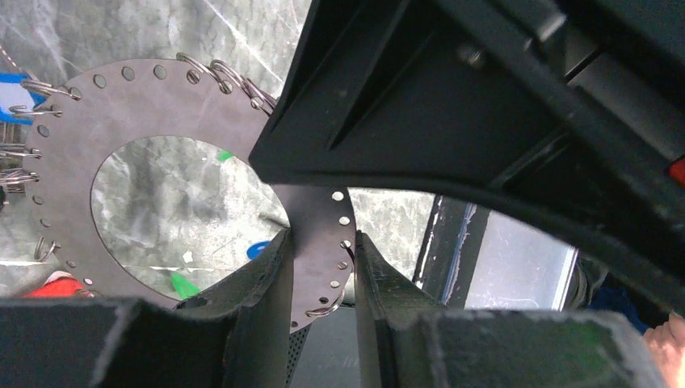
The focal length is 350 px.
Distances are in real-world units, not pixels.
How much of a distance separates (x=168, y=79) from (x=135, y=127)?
2.4 cm

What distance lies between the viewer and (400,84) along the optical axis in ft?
0.274

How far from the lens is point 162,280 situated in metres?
0.230

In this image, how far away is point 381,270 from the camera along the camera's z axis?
0.323ft

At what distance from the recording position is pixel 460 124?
0.249ft

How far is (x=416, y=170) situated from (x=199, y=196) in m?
0.189

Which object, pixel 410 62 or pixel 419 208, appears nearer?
pixel 410 62

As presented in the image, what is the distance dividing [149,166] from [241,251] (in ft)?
0.293

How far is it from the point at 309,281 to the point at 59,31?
0.178 meters

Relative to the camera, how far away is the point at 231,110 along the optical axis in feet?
0.392

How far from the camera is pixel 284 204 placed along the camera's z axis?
136mm

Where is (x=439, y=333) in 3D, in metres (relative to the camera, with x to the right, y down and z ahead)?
(0.009, 0.013, 0.033)

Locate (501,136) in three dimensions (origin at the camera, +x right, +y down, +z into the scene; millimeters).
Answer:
(32, -12, 71)

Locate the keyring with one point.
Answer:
[161, 105]

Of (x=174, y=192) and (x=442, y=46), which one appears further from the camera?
(x=174, y=192)

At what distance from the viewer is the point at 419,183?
0.269 feet

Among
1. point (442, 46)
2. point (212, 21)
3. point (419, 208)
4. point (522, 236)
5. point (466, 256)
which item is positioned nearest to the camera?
point (442, 46)

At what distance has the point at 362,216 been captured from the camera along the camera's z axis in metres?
0.334
